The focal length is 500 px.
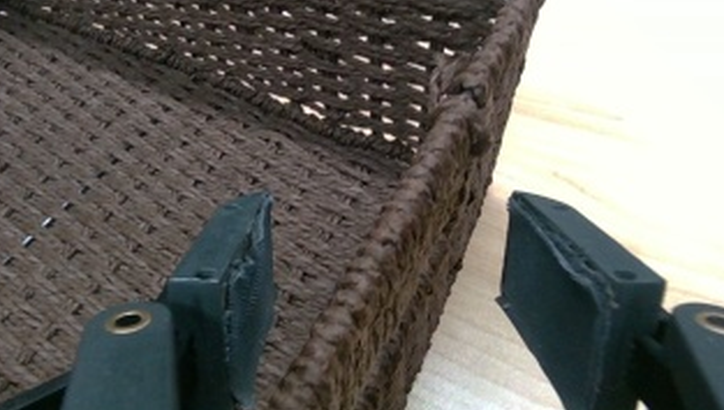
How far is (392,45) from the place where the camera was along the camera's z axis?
0.711ft

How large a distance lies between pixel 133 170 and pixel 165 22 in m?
0.087

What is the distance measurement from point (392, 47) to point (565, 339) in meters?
0.163

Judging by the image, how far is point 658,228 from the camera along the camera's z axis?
0.238 metres

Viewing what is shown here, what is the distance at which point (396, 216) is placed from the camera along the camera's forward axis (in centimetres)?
8.6

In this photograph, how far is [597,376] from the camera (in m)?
0.077

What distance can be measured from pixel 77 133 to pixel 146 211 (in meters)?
0.074

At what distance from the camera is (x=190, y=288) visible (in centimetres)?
7.0

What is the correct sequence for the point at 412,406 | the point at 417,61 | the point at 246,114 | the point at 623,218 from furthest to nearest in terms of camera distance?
the point at 246,114 → the point at 623,218 → the point at 417,61 → the point at 412,406

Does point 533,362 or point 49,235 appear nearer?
point 533,362

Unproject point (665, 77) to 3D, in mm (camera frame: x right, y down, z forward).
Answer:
(182, -77, 305)

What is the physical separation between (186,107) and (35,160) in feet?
0.270

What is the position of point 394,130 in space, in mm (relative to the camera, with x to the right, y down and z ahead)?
(16, -36, 247)

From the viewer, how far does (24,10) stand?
32.7 cm

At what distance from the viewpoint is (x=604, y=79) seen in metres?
0.306

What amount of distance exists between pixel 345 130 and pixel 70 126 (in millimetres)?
153

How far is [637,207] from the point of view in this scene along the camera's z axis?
245mm

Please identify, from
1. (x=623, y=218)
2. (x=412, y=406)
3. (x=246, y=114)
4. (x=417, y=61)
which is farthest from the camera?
(x=246, y=114)

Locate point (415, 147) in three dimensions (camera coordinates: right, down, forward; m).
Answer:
(0.026, -0.029, 0.250)

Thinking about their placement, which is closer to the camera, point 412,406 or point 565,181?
point 412,406

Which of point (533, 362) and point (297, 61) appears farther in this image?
point (297, 61)

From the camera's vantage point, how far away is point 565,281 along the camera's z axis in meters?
0.082

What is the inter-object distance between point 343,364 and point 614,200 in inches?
8.56
